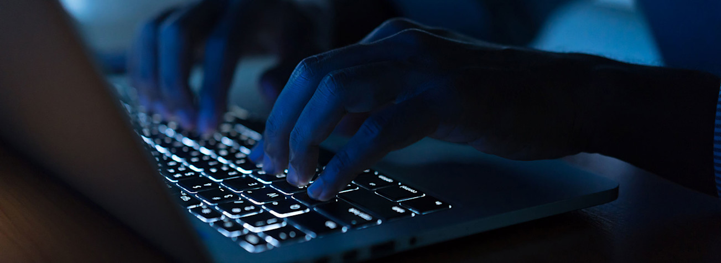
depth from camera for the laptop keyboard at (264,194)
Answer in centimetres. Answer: 46.7
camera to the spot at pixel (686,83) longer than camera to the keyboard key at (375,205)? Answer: yep
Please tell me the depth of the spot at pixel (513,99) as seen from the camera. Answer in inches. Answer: 20.3
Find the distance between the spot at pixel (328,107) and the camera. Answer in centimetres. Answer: 48.2
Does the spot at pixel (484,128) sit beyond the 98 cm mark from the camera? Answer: nope
